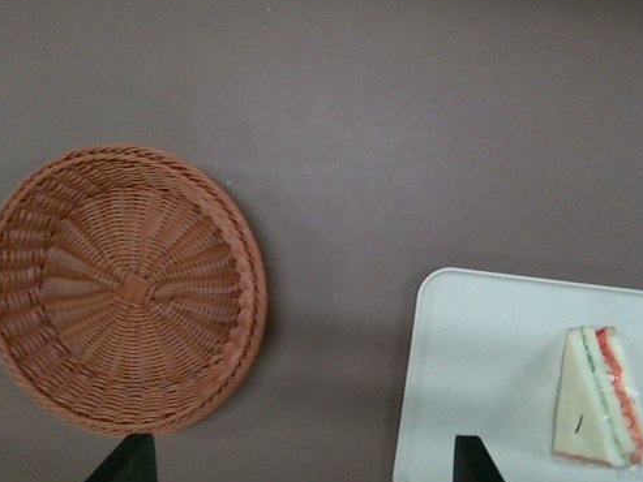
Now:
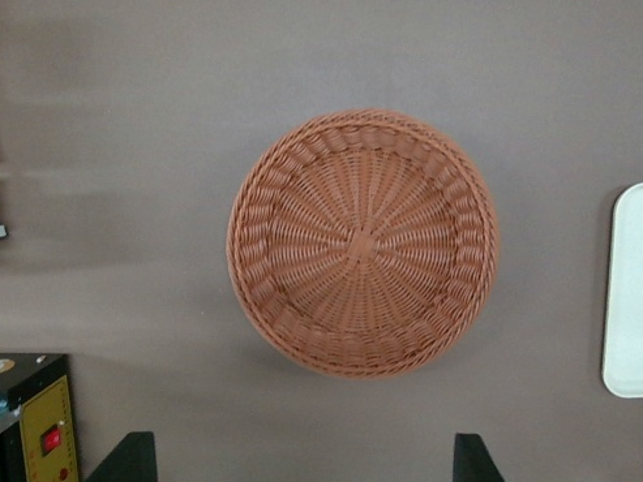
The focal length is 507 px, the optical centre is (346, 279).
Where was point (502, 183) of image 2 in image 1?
[301, 245]
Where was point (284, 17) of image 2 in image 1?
[91, 42]
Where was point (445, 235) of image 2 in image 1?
[226, 292]
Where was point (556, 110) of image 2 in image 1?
[365, 175]
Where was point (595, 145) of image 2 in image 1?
[405, 219]
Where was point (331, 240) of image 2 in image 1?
[105, 279]
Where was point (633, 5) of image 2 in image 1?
[455, 79]
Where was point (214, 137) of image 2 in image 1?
[4, 153]
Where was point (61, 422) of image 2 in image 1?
out of view
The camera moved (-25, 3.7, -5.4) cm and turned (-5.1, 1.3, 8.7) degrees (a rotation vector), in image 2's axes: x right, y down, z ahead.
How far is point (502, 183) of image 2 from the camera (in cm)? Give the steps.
In image 1: (301, 245)
Lens distortion: small
With the camera's turn undone = (301, 245) rotated by (5.1, -1.3, -8.7) degrees = (281, 208)
Shift in x = 281 - 502 = -221 px
Pixels from centre = 281 - 346 = -65 px
Depth = (focal length * move right - pixels from centre * move ahead) / shift = (507 * (-25) - (-65) * (-5.4)) / (-221) = (-12675 - 351) / (-221) = -13026 / (-221) = 58.9 cm
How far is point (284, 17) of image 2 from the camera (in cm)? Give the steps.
In image 1: (91, 42)
Lens distortion: small
With the camera's turn undone = (91, 42) rotated by (5.1, -1.3, -8.7) degrees = (26, 27)
Shift in x = 26 - 284 = -258 px
Pixels from centre = 26 - 346 = -320 px
Depth = (focal length * move right - pixels from centre * move ahead) / shift = (507 * (-25) - (-320) * (-5.4)) / (-258) = (-12675 - 1728) / (-258) = -14403 / (-258) = 55.8 cm
